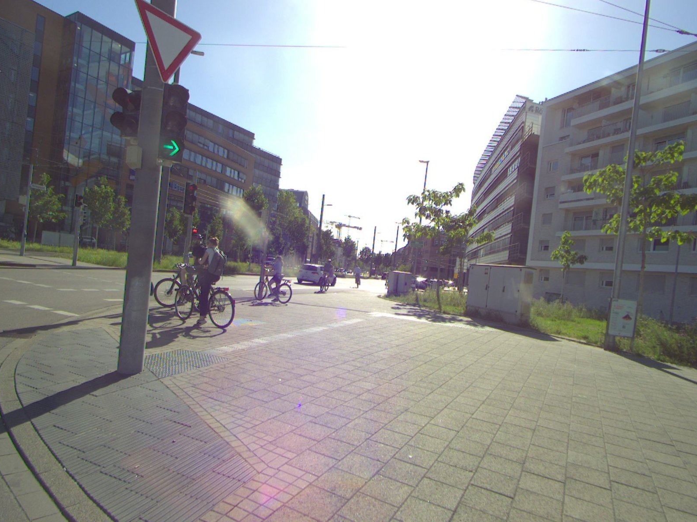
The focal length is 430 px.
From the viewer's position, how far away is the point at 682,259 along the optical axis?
33666 millimetres

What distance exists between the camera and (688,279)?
110ft

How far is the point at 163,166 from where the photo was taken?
4830 millimetres

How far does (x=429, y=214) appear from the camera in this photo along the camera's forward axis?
69.2 ft

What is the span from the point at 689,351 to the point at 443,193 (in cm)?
1401

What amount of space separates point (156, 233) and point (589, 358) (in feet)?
28.2

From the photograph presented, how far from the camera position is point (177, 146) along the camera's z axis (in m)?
4.76

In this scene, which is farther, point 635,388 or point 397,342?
point 397,342

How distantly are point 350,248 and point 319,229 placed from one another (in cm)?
1373

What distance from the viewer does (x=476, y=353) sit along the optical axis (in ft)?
27.2

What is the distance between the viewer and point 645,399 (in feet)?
19.5

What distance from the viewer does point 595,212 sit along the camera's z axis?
4060 cm

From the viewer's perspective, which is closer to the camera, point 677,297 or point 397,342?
point 397,342

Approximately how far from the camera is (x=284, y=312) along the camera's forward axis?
1208 cm

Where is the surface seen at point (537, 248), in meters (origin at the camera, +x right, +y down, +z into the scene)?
(20.46, -1.30, 46.95)

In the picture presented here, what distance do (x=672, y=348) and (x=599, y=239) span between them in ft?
113

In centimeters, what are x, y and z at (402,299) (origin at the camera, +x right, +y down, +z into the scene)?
(257, 181, 2058)

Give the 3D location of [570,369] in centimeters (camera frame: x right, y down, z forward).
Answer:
(389, 184, 754)

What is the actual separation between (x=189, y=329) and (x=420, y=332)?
17.6ft

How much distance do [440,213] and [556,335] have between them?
864 cm

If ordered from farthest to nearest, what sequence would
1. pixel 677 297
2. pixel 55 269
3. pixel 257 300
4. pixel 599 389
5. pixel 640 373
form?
pixel 677 297
pixel 55 269
pixel 257 300
pixel 640 373
pixel 599 389

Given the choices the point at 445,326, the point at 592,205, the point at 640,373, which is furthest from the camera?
the point at 592,205

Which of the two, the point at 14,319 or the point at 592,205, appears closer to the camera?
the point at 14,319
